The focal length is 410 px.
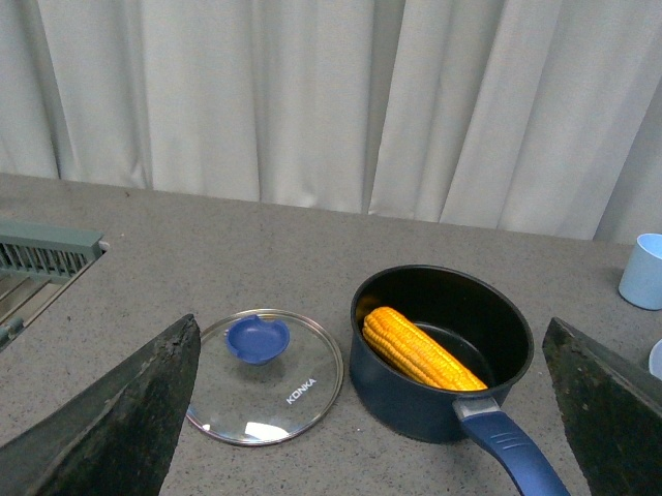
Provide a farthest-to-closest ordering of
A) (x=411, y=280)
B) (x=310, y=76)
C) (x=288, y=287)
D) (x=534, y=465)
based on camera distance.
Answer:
(x=310, y=76), (x=288, y=287), (x=411, y=280), (x=534, y=465)

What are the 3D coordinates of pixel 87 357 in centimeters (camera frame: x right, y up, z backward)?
(-26.0, -11.0, -43.8)

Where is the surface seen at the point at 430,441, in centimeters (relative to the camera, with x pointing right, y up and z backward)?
(9.1, -17.0, -37.4)

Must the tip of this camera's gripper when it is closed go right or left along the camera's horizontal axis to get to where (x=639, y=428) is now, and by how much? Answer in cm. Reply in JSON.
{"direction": "right", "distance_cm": 4.4}

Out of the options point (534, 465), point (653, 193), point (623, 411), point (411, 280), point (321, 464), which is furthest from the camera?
point (653, 193)

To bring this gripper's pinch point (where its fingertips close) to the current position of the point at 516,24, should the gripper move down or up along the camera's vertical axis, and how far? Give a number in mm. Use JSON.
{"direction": "up", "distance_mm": 316}

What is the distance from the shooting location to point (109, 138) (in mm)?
717

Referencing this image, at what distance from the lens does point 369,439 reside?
37.7cm

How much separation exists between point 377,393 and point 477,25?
0.499 meters

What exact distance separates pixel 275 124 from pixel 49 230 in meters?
0.389

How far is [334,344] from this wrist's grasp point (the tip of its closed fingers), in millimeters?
372

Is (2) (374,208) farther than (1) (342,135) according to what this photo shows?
Yes

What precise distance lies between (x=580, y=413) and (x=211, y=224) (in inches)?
25.26

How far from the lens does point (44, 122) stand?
736 mm

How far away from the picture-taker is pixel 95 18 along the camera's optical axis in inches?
24.12

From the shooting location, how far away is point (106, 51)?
638 millimetres

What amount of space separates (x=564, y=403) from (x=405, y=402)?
275 mm

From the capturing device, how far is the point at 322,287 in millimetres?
555

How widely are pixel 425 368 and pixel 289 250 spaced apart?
309mm

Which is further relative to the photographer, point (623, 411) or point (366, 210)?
point (366, 210)

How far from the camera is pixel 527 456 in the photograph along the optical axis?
27.2cm

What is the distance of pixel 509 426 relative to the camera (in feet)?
0.989

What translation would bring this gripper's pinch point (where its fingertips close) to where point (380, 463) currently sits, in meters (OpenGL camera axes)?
(0.033, -0.164, -0.256)

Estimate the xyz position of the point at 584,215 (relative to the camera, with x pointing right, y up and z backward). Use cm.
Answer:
(42.8, 6.6, -68.9)

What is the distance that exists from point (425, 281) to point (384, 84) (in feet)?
1.059

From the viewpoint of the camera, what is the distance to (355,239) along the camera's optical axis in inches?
25.91

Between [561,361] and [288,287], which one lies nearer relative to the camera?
[561,361]
